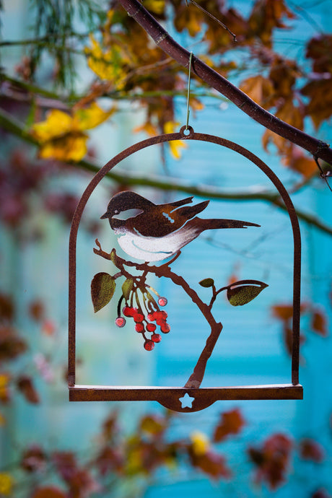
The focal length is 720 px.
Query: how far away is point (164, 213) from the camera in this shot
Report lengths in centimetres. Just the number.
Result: 74
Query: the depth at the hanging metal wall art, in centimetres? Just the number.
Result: 78
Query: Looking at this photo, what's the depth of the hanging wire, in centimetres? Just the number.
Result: 70
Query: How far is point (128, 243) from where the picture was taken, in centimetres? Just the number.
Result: 72
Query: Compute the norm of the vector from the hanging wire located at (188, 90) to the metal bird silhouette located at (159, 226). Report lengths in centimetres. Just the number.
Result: 14
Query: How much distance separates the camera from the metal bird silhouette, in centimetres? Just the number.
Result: 74
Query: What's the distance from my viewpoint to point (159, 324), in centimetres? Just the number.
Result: 74
